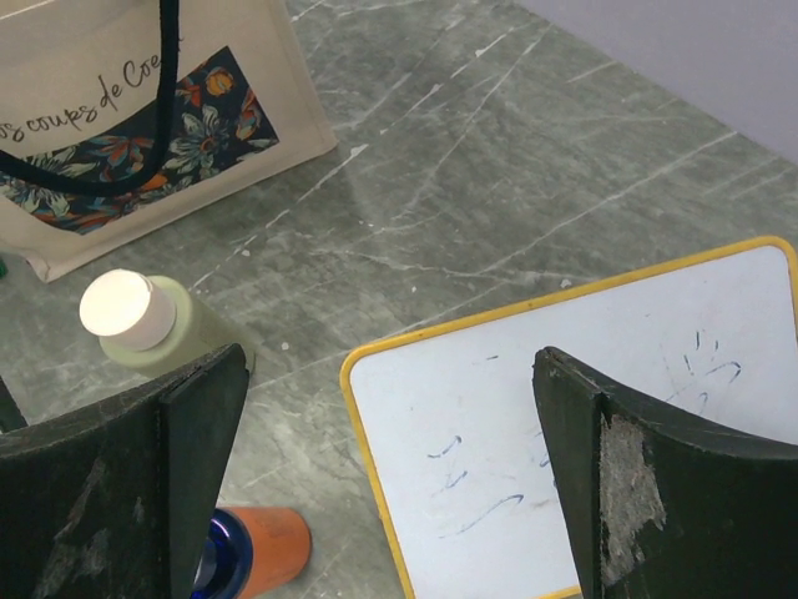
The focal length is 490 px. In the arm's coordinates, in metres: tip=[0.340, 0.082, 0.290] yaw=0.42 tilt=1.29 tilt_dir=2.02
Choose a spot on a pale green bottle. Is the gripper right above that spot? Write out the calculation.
Pale green bottle: at (151, 325)
Where the gripper would land: (430, 431)
Gap right in the picture ≈ -0.180 m
Gap up in the picture ≈ 0.063 m
Picture right, in the arm's axes = (cos(yaw), sin(yaw)) = (cos(0.42), sin(0.42)) = (0.913, 0.408)
Picture up, in the arm's axes = (-sin(yaw), cos(yaw)) = (-0.408, 0.913)
Move = gap right · picture right + gap up · picture up = -0.180 · (0.913, 0.408) + 0.063 · (-0.408, 0.913) = (-0.190, -0.016) m
Target = tip + move = (0.340, 0.082) + (-0.190, -0.016) = (0.150, 0.066) m
Distance to move = √((-0.190)² + (-0.016)²) = 0.191 m
Lined up (within 0.02 m)? 0.191 ≥ 0.02, so no
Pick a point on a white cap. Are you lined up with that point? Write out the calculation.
White cap: at (126, 311)
Where the gripper would land: (430, 431)
Gap right in the picture ≈ -0.191 m
Gap up in the picture ≈ 0.068 m
Picture right, in the arm's axes = (cos(yaw), sin(yaw)) = (cos(0.42), sin(0.42)) = (0.913, 0.408)
Picture up, in the arm's axes = (-sin(yaw), cos(yaw)) = (-0.408, 0.913)
Move = gap right · picture right + gap up · picture up = -0.191 · (0.913, 0.408) + 0.068 · (-0.408, 0.913) = (-0.202, -0.016) m
Target = tip + move = (0.340, 0.082) + (-0.202, -0.016) = (0.138, 0.066) m
Distance to move = √((-0.202)² + (-0.016)²) = 0.203 m
Lined up (within 0.02 m)? 0.203 ≥ 0.02, so no
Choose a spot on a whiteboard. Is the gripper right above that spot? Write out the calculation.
Whiteboard: at (696, 333)
Where the gripper would land: (430, 431)
Gap right in the picture ≈ 0.172 m
Gap up in the picture ≈ 0.058 m
Picture right, in the arm's axes = (cos(yaw), sin(yaw)) = (cos(0.42), sin(0.42)) = (0.913, 0.408)
Picture up, in the arm's axes = (-sin(yaw), cos(yaw)) = (-0.408, 0.913)
Move = gap right · picture right + gap up · picture up = 0.172 · (0.913, 0.408) + 0.058 · (-0.408, 0.913) = (0.133, 0.123) m
Target = tip + move = (0.340, 0.082) + (0.133, 0.123) = (0.473, 0.205) m
Distance to move = √(0.133² + 0.123²) = 0.181 m
Lined up (within 0.02 m)? 0.181 ≥ 0.02, so no
